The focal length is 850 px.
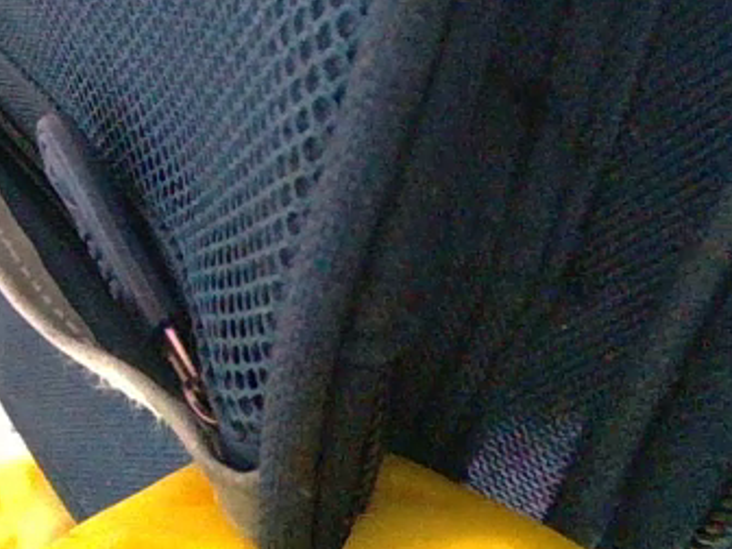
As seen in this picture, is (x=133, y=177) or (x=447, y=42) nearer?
(x=447, y=42)

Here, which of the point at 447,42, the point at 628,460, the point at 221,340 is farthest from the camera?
the point at 628,460

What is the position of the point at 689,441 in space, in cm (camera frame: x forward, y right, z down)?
(10.7, 3.9, 2.0)

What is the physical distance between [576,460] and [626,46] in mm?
50

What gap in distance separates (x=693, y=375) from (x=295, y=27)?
66mm

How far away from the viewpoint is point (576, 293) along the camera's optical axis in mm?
94

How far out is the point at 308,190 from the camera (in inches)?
2.66

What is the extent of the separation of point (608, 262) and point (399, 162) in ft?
0.130

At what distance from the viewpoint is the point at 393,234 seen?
0.219 ft

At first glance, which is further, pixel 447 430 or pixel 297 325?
pixel 447 430

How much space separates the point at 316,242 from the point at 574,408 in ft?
0.160

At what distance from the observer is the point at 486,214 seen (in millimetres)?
80

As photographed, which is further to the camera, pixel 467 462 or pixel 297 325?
pixel 467 462

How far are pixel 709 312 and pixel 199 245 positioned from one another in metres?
0.057

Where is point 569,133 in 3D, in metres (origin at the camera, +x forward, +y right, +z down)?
(0.082, 0.019, -0.014)

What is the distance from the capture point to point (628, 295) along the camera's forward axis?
0.097 metres

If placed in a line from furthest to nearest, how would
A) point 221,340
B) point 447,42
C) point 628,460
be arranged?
point 628,460
point 221,340
point 447,42

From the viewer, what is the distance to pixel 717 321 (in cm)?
10.0

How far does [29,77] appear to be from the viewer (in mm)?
106

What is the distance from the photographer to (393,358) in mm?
74

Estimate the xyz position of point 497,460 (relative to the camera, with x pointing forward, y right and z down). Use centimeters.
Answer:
(10.2, 1.5, 2.1)

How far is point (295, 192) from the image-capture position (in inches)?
2.70
